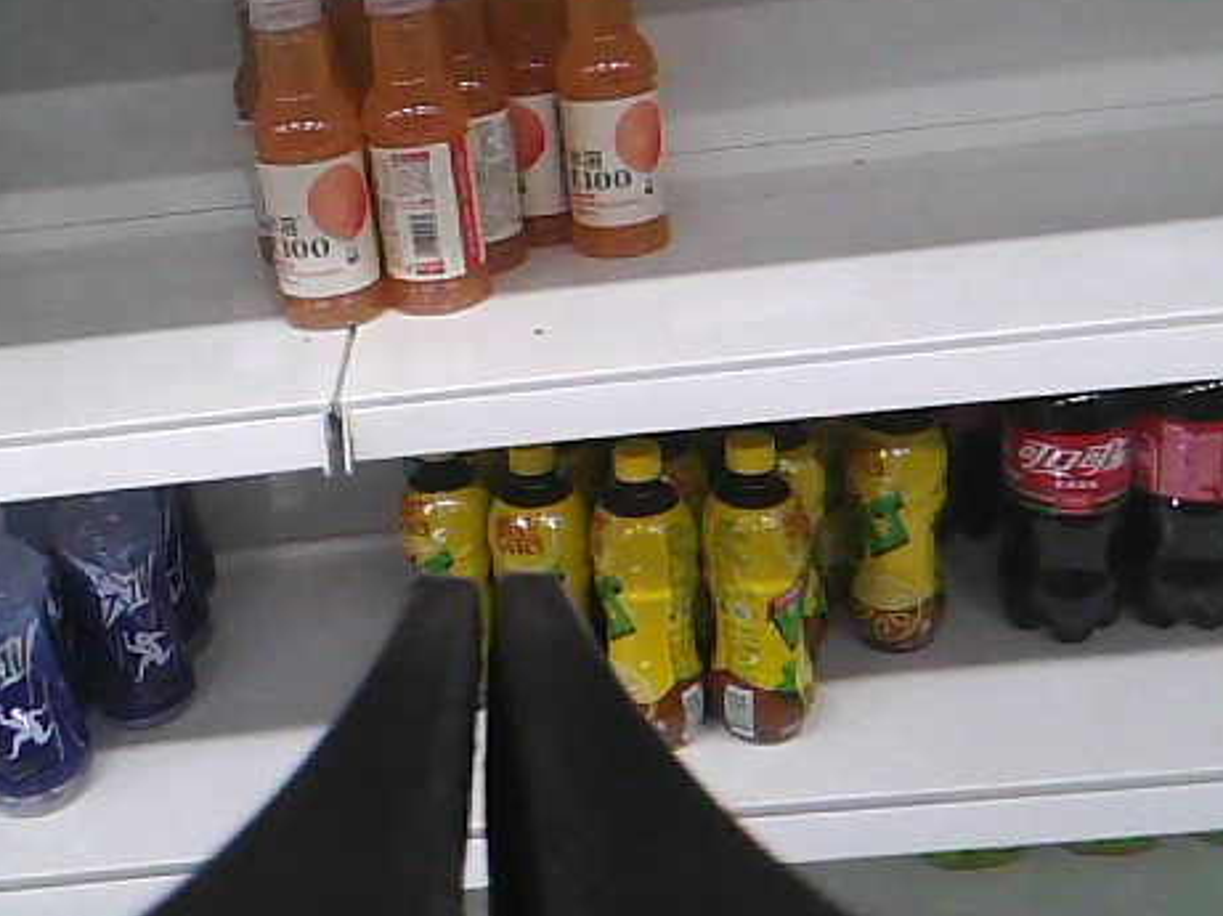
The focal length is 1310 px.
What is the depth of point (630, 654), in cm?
83.1
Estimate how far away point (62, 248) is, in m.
1.008
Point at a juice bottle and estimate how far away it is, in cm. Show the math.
Location: (608, 73)
Edges: (559, 103), (657, 94)
Apparent size = √((657 − 559)² + (103 − 94)²) = 98 px
Real size ≈ 6.1 cm
Distance = focal length × real size ÷ apparent size = 1310 × 6.1 ÷ 98 = 81.5 cm
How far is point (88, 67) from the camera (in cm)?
97.3
